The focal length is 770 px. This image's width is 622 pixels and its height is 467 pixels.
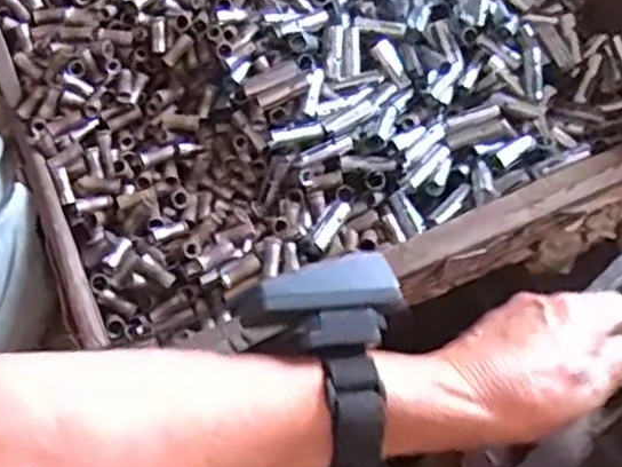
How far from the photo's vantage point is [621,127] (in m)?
0.564

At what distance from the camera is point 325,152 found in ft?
1.699

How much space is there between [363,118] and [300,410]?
247 mm

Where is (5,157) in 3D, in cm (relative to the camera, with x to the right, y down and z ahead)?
(-21.3, -5.2, 51.6)

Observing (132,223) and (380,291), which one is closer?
(380,291)

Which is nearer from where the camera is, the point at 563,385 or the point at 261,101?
the point at 563,385

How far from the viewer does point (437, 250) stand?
1.519 ft

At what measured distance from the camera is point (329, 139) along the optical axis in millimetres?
518

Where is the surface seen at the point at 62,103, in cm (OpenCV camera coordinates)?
(-17.0, -8.9, 50.9)

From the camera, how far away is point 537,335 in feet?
1.282

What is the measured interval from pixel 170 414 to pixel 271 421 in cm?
4.5

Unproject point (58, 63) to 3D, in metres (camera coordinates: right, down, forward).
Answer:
(-0.174, -0.117, 0.512)

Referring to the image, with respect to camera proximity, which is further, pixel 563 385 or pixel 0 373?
pixel 563 385

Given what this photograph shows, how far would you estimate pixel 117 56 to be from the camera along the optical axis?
52.0 cm

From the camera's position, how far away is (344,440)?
1.137 feet

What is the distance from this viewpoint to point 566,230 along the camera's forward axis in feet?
1.630

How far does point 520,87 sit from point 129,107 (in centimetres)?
27.1

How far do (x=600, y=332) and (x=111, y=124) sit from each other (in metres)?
0.324

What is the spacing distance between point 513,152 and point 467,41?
92 mm

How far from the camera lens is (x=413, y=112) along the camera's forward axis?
21.50 inches

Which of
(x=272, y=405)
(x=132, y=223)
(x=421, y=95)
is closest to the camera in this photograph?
(x=272, y=405)

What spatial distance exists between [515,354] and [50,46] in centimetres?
35.9

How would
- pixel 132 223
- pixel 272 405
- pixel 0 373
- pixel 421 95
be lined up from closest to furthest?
pixel 0 373 < pixel 272 405 < pixel 132 223 < pixel 421 95
